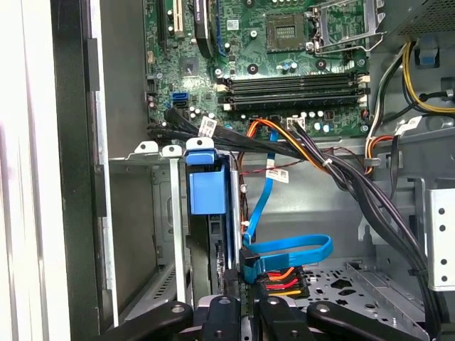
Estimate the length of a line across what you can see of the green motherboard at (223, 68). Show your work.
Real span ≈ 24.9 cm
Edge pixels: (146, 68), (367, 68)
Span in the image = 367 - 146 = 221 px
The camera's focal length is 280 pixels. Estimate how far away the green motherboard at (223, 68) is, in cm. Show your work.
Depth = focal length × real span / span in the image = 280 × 24.9 / 221 = 31.5 cm
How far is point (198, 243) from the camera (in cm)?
18.4
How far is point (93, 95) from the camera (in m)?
0.17
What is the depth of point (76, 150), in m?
0.17
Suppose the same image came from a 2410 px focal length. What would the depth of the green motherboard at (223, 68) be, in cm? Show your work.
Depth = focal length × real span / span in the image = 2410 × 24.9 / 221 = 271.5 cm
